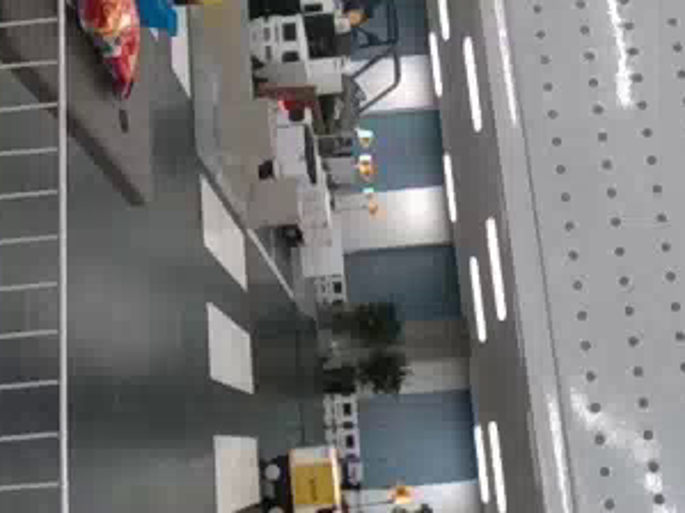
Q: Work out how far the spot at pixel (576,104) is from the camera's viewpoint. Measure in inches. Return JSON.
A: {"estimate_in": 19.3}
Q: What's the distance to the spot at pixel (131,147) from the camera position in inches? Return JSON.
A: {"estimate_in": 68.3}
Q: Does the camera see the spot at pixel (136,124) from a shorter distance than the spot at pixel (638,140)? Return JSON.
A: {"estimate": false}
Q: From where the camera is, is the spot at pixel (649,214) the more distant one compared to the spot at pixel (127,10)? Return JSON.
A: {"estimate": false}
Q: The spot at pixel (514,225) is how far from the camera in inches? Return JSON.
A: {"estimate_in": 18.8}
